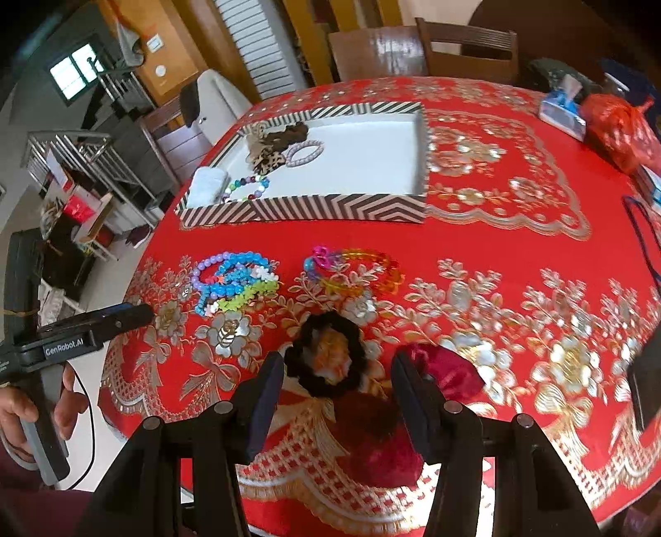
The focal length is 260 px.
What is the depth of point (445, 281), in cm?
19.7
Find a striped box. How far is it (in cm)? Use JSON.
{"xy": [388, 207], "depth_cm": 21.7}
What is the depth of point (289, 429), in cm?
17.3
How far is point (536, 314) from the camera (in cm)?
16.1
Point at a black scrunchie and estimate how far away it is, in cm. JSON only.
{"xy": [315, 385], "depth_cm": 18.5}
